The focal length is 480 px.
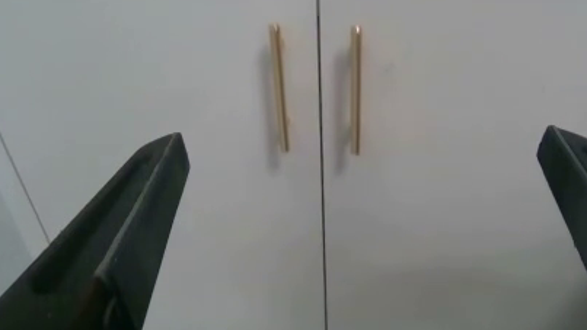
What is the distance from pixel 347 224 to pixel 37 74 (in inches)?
16.42

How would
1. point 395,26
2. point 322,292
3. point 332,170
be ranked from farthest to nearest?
1. point 322,292
2. point 332,170
3. point 395,26

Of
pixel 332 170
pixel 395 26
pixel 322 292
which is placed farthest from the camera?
pixel 322 292

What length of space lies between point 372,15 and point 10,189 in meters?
0.523

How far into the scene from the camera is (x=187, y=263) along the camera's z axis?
0.719 meters

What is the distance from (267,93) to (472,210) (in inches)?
12.27

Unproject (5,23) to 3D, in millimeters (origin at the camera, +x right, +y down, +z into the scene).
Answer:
(-302, -149, 518)

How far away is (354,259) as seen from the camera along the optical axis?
0.688m

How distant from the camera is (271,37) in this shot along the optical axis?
48.2 cm

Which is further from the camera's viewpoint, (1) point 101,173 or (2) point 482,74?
(1) point 101,173

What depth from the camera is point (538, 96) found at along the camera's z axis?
508 millimetres

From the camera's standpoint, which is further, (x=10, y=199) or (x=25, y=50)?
(x=10, y=199)

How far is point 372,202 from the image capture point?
2.038 ft

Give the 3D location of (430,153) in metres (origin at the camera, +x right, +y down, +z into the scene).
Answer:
(0.169, -0.015, 0.568)

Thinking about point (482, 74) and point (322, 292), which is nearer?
point (482, 74)

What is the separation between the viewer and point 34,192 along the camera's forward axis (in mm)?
654

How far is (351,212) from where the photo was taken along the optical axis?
635 millimetres

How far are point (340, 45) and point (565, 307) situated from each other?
56.3cm

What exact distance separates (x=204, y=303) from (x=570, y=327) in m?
0.602

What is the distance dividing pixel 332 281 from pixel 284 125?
0.296m

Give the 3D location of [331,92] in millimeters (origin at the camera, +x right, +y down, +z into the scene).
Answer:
(44, -82, 532)

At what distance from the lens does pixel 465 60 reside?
1.617 feet

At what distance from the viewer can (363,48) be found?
49.6 centimetres
